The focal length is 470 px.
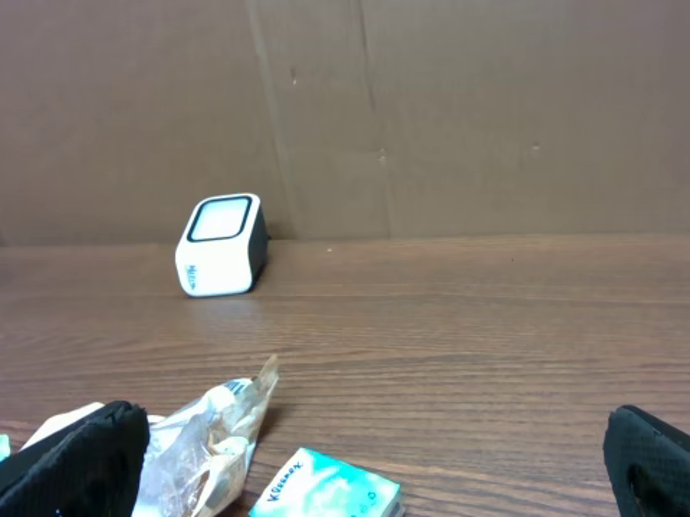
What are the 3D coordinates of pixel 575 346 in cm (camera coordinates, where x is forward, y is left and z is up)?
(37.7, -19.5, -7.5)

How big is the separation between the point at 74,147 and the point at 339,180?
449mm

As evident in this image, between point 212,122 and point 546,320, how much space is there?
51.3 cm

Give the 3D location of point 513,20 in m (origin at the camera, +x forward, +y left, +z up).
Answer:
(0.488, -0.183, 0.258)

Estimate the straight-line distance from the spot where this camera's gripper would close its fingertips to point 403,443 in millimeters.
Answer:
248

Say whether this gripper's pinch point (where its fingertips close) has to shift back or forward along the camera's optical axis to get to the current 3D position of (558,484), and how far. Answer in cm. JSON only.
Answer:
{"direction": "forward", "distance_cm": 17.6}

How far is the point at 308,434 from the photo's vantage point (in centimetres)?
34.7

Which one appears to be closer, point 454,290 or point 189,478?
point 189,478

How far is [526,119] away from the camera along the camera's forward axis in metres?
0.529

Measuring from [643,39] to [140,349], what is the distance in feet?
2.004

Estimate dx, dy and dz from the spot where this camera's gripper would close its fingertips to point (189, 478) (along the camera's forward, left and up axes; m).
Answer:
(0.197, 0.102, -0.100)

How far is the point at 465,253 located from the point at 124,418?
0.515m

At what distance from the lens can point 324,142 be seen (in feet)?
2.054

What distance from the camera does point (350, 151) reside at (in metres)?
0.621

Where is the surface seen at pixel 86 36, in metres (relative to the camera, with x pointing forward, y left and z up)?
(0.673, 0.356, 0.309)

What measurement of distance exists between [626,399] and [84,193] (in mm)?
834

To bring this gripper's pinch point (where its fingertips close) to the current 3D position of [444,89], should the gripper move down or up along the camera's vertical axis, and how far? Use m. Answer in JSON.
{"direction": "up", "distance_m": 0.235}

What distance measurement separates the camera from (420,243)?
0.617 meters

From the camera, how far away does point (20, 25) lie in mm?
702

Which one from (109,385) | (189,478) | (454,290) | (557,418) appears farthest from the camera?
(454,290)

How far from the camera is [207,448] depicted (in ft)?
1.030

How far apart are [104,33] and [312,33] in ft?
1.008

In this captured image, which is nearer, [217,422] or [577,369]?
[217,422]

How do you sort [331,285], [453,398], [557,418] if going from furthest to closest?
[331,285], [453,398], [557,418]

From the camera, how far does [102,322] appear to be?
564 mm

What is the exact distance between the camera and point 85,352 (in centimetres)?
50.6

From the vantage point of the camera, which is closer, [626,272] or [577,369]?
[577,369]
